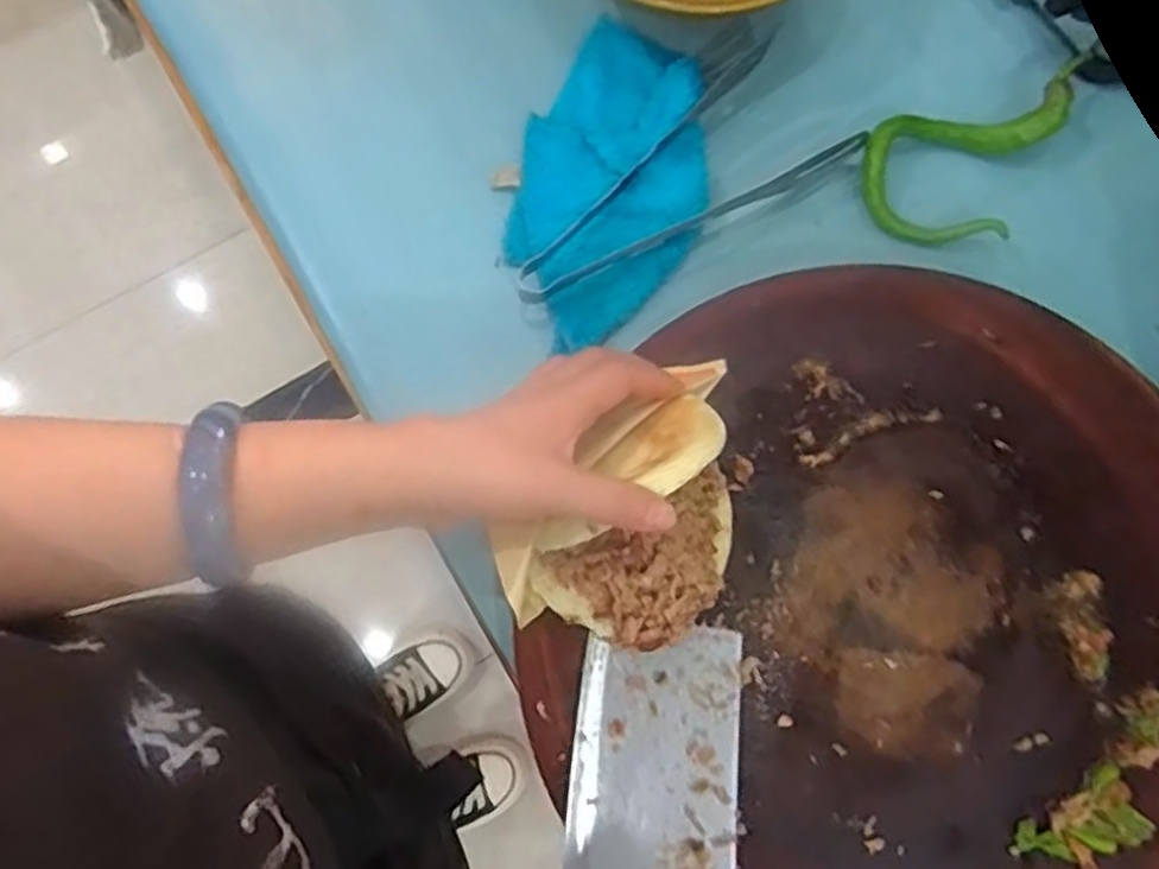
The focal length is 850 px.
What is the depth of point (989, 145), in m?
0.510
